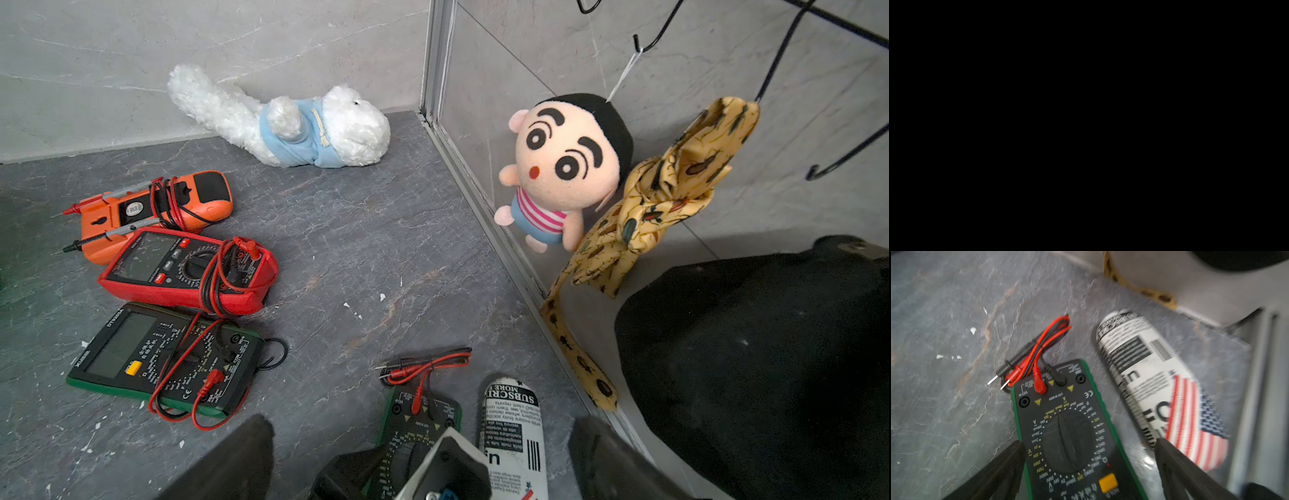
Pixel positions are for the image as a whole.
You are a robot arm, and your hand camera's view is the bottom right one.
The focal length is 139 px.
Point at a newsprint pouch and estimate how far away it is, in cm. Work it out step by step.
Pixel: (1145, 371)
Endpoints: (1130, 412), (1191, 372)
Apparent span = √((1191 − 1130)² + (412 − 372)²) = 73 px
Physical span ≈ 6.2 cm
Depth = focal length × physical span / apparent span = 139 × 6.2 / 73 = 11.8 cm
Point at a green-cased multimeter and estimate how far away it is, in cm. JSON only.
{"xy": [1069, 406], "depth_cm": 12.3}
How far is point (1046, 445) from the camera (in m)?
0.110
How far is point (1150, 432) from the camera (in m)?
0.114
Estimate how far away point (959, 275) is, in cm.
21.6
